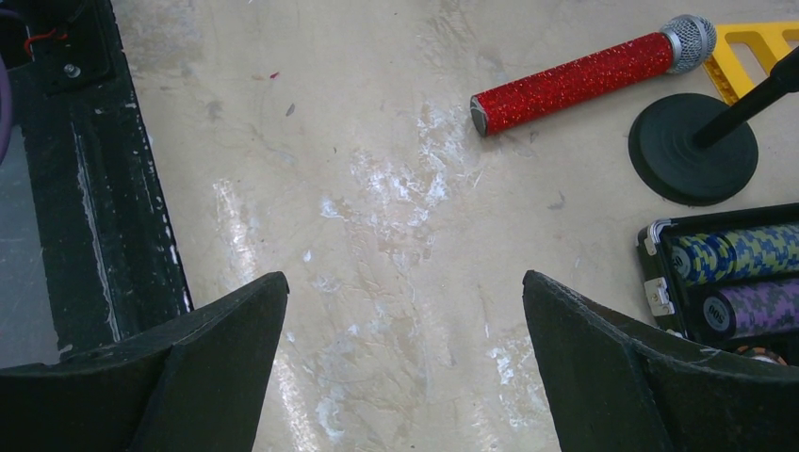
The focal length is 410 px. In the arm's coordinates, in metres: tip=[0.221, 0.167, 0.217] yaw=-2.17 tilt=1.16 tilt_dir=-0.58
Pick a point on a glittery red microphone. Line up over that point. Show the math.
Glittery red microphone: at (670, 51)
Going straight down, the gripper lands at: (411, 347)
Offset right in the picture: about 0.236 m
Offset up in the picture: about 0.252 m
Picture right, in the arm's axes = (cos(yaw), sin(yaw)) = (cos(-2.17), sin(-2.17)) = (-0.564, -0.826)
Picture up, in the arm's axes = (-sin(yaw), cos(yaw)) = (0.826, -0.564)
Move = offset right * picture right + offset up * picture up = 0.236 * (-0.564, -0.826) + 0.252 * (0.826, -0.564) = (0.075, -0.337) m
Target = tip + move = (0.221, 0.167) + (0.075, -0.337) = (0.296, -0.170) m
Length of the move = sqrt(0.075^2 + (-0.337)^2) = 0.345 m
Lined up to begin with (within 0.02 m)? 0.345 >= 0.02, so no
